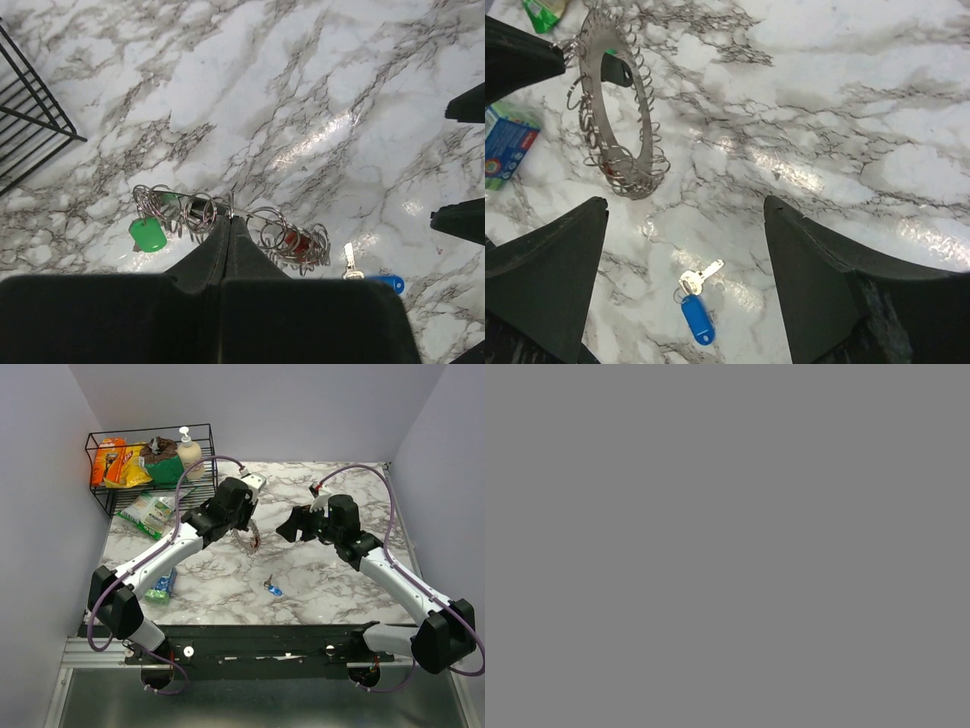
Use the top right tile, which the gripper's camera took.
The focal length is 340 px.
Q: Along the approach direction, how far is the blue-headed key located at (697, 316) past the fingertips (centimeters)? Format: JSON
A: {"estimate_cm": 1.4}
